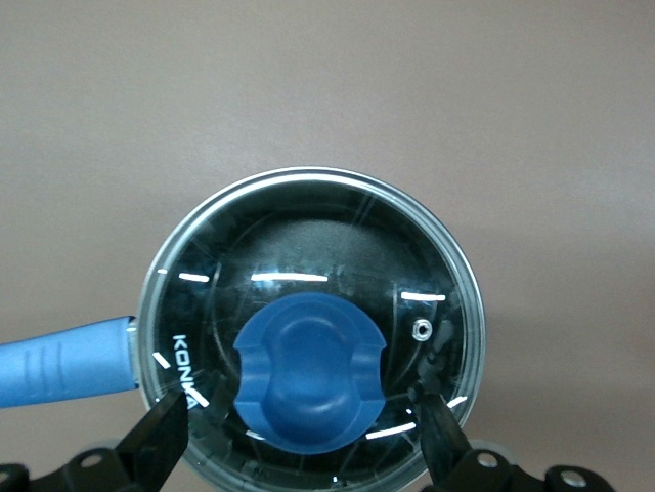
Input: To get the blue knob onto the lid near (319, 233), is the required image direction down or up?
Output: up
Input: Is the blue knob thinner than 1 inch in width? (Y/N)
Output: N
